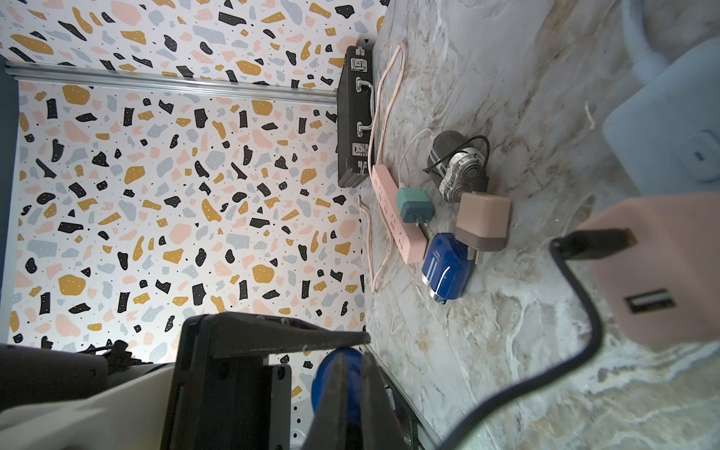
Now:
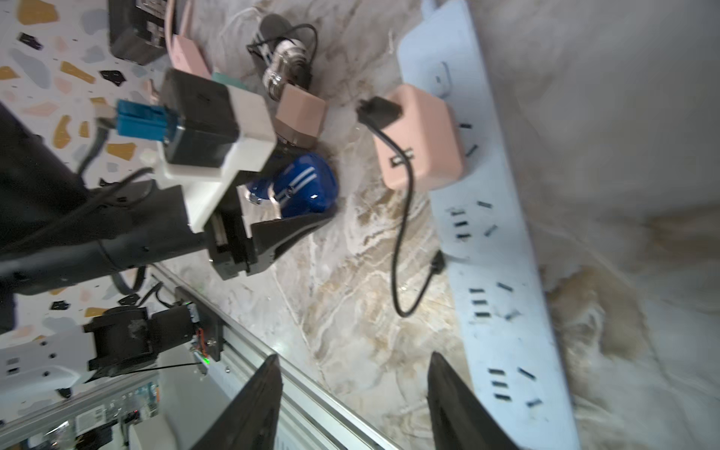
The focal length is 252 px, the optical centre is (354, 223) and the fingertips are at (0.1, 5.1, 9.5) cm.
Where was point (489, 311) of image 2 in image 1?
out of view
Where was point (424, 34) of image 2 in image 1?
[649, 100]
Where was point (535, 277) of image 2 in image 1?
out of view
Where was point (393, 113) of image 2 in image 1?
[620, 242]
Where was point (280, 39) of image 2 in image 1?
[453, 154]
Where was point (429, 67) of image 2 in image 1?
[674, 142]
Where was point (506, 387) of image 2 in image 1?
out of view
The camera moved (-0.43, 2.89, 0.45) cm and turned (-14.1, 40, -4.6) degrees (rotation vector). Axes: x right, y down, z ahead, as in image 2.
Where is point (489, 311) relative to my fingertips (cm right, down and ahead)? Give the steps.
Same point in image 1: out of view, so can't triangulate
Estimated depth ~ 13.6 cm
Right of the camera ~ 7.3 cm
Down from the camera ~ 4.5 cm
Offset = (right, down, depth) - fingertips = (7.3, 4.5, 13.6) - (0.1, 5.1, 9.5) = (7.2, -0.6, 4.1) cm
If I closed now, would that point be between the fingertips? no
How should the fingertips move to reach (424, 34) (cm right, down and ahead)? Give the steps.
Same point in image 1: (649, 100)
Lens distortion: small, but non-square pixels can throw off triangulation
Estimated depth ~ 14.9 cm
Right of the camera ~ 4.2 cm
Down from the camera ~ -10.4 cm
Offset = (right, down, depth) - fingertips = (4.2, -10.4, 14.9) - (0.1, 5.1, 9.5) = (4.1, -15.5, 5.4) cm
If I closed now, would that point be between the fingertips? no
